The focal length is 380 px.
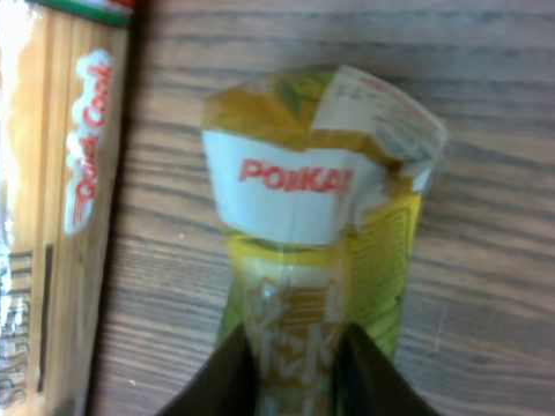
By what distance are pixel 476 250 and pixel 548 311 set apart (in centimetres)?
3.1

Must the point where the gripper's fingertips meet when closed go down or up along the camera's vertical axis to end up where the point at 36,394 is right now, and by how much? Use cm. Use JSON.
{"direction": "down", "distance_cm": 2.6}

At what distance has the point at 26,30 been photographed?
8.4cm

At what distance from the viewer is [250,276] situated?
3.18 inches

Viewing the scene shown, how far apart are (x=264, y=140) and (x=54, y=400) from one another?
0.393ft

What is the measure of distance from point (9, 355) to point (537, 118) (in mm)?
163

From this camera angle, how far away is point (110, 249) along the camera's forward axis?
13.9cm

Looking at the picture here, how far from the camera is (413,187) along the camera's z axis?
0.346 ft

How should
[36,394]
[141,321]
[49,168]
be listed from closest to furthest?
1. [49,168]
2. [36,394]
3. [141,321]

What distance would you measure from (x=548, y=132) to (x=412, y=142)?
0.04 metres

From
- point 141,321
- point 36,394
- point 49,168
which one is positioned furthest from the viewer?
point 141,321

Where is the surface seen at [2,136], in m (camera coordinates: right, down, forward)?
(-0.064, -0.017, 0.090)

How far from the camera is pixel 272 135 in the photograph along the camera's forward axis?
7.9 cm

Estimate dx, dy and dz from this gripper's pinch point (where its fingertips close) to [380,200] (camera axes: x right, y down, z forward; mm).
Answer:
(23, -36, 5)

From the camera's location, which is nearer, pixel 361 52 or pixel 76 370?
pixel 361 52

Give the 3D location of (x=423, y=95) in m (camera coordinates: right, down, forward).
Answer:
(0.041, -0.031, 0.102)

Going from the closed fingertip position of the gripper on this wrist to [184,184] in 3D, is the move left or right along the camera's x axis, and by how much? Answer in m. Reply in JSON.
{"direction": "left", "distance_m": 0.036}

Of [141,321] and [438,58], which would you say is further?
[141,321]

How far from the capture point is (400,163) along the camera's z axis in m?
0.10

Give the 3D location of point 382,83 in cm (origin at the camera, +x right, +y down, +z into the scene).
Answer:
(2.8, -3.3, 9.7)

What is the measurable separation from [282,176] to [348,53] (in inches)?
1.89

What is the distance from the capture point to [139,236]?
0.14m

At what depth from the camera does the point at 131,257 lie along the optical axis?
0.454 ft

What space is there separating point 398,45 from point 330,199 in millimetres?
50

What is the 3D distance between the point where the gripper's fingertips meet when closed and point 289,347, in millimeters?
13

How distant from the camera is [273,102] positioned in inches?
3.37

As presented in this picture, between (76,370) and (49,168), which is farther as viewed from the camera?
(76,370)
